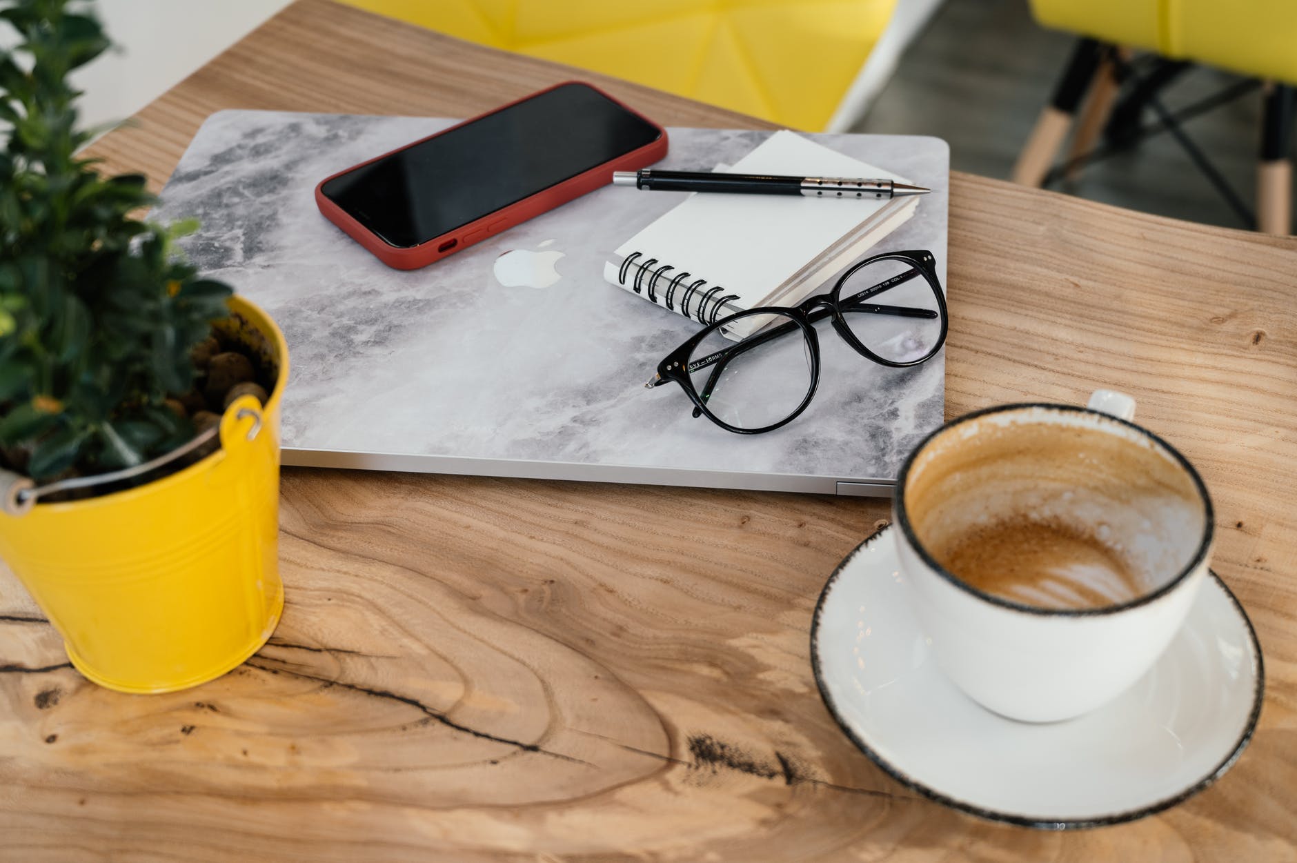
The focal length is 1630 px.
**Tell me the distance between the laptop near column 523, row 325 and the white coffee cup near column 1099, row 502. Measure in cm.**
23.0 centimetres

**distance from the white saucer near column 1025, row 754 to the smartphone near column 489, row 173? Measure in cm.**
33.5 centimetres

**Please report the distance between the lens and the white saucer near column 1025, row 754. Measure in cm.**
47.8 centimetres

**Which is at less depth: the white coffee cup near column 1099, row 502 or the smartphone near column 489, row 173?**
The white coffee cup

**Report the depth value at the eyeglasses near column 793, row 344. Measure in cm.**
60.2 centimetres

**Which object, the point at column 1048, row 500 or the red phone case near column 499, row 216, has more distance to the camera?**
The red phone case near column 499, row 216

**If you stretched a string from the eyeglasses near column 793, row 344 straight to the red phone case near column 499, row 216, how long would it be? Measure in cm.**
13.7 centimetres

